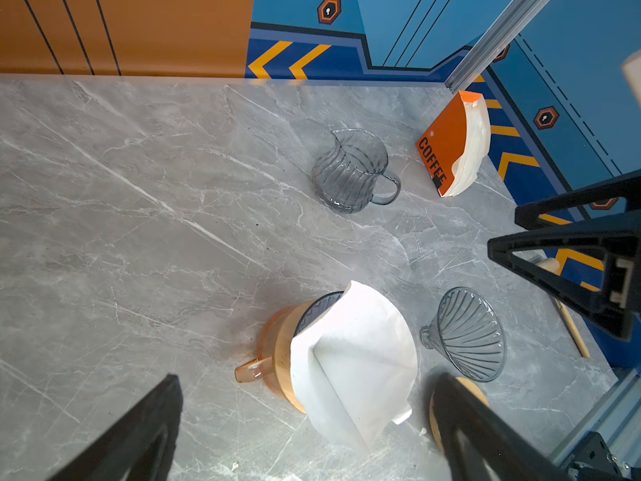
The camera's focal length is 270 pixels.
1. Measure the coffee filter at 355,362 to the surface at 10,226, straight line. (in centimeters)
39.4cm.
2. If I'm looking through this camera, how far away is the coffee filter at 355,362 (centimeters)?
24.8cm.
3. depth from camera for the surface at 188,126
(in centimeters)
40.6cm.
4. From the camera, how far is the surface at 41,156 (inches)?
12.5in.
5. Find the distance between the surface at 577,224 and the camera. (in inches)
6.3in.
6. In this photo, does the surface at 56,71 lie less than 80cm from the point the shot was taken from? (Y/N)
Y.
